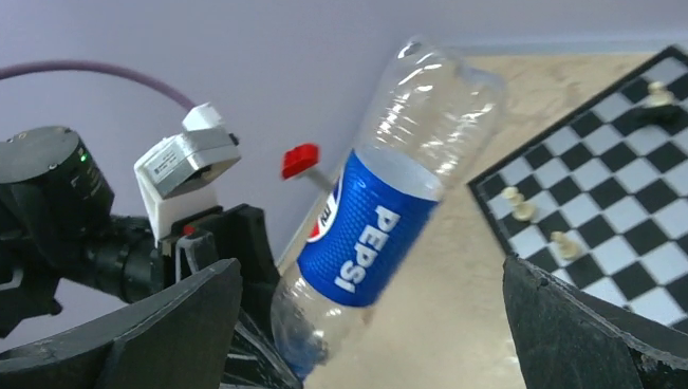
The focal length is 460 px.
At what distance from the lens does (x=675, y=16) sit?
22.08 inches

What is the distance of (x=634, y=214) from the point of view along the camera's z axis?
18.98 inches

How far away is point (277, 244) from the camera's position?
94.2cm

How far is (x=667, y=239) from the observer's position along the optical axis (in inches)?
17.56

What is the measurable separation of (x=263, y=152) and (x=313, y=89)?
0.16 meters

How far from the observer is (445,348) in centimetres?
57.3

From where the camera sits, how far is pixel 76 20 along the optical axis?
0.68 metres

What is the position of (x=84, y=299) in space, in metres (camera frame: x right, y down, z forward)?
(-0.420, 0.171, 0.760)

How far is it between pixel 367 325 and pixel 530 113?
401mm

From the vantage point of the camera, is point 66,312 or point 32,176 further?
point 66,312

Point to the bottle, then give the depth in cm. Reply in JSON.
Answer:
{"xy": [382, 222], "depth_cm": 22.8}

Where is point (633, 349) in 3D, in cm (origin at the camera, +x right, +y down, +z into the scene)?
(5.1, 2.7, 7.6)

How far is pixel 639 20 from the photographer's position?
598mm

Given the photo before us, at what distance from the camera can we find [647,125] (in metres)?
0.53

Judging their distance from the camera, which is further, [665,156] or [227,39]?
[227,39]

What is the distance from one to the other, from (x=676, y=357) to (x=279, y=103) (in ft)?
2.82

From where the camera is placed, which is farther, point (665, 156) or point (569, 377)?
point (665, 156)

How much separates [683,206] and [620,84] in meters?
0.20
